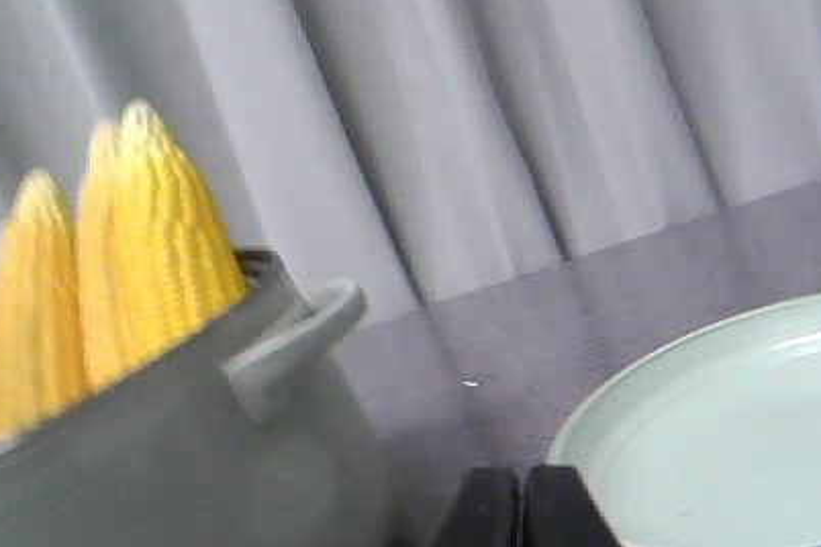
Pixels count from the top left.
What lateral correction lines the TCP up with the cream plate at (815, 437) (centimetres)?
Estimate: 11.8 cm to the right.
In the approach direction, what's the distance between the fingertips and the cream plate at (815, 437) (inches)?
9.8 in more.
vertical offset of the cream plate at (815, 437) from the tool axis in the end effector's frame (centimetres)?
Shift 12.7 cm down.
